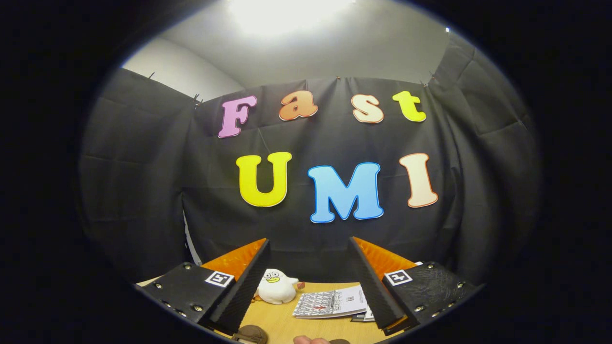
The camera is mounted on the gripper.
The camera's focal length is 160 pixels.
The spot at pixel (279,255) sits 0.710 meters from the camera.
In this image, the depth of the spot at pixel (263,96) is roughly 0.953 meters.
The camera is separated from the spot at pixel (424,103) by 0.751 meters.
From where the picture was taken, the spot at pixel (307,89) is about 0.902 meters away.
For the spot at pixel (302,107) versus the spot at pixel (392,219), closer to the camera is the spot at pixel (392,219).
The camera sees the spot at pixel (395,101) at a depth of 0.787 meters.
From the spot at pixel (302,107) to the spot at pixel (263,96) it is 0.322 meters.
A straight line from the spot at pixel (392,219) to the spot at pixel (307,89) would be 1.010 meters long.
